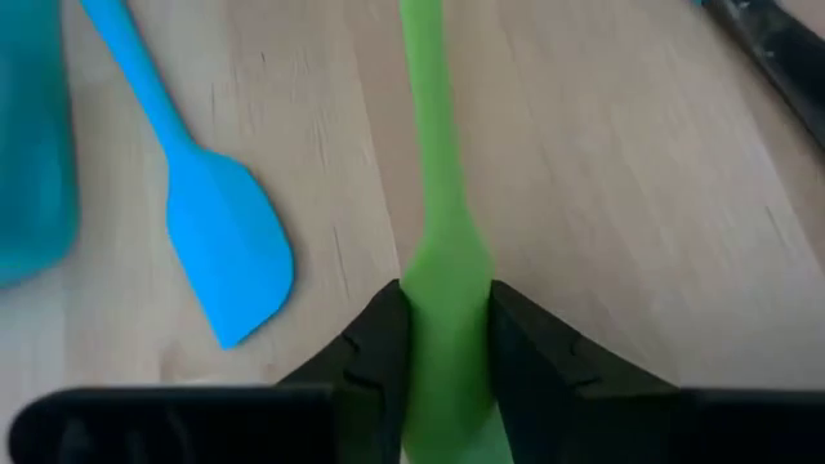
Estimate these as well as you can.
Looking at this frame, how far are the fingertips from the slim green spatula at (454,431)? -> approx 3.2 centimeters
